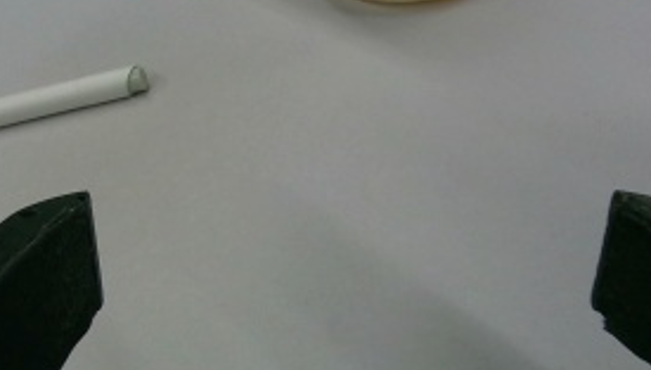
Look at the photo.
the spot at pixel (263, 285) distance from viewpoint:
15.8 centimeters
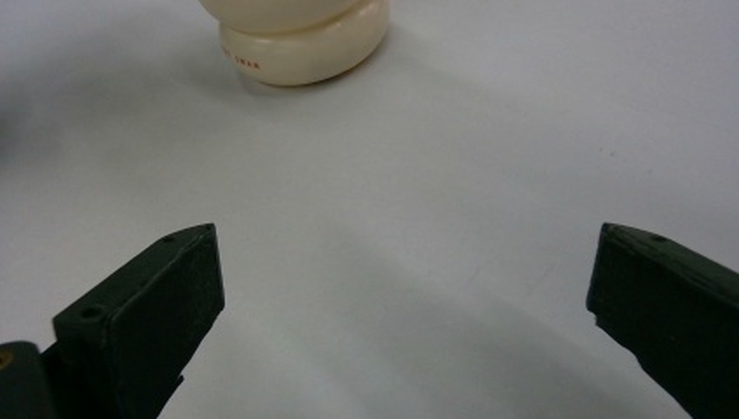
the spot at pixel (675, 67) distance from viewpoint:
18.2 centimeters
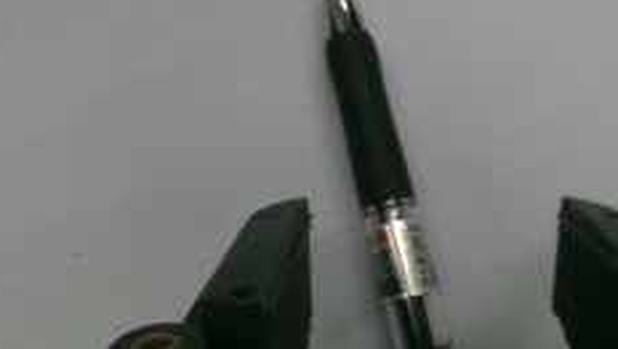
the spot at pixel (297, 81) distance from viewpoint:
13.5 centimeters
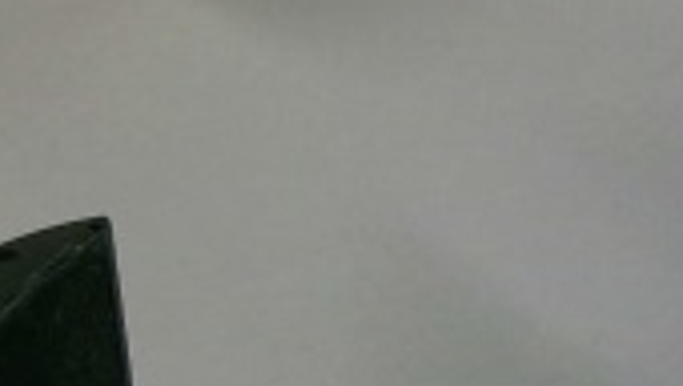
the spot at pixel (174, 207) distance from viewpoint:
17.6 centimeters
